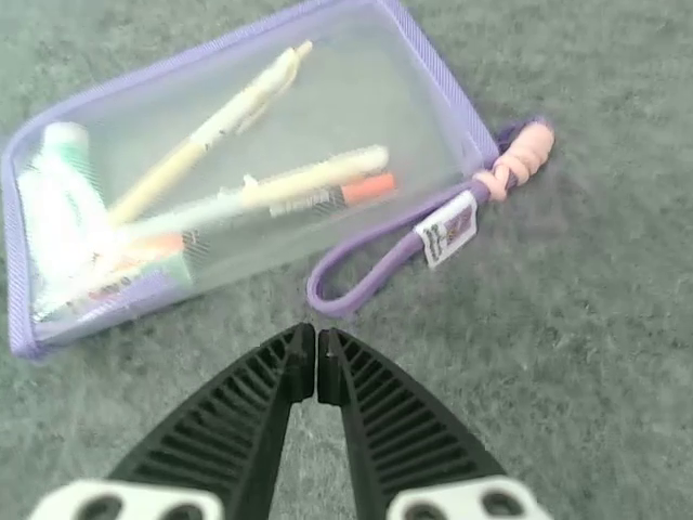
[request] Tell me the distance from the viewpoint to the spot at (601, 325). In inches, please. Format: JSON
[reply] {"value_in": 8.3}
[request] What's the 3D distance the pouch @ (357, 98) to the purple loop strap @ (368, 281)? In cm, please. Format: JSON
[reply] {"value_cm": 10.4}
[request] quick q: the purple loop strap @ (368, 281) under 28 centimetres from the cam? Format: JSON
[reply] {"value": true}
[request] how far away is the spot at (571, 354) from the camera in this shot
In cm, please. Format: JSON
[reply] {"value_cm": 20.6}
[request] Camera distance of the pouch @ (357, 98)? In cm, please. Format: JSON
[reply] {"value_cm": 25.8}
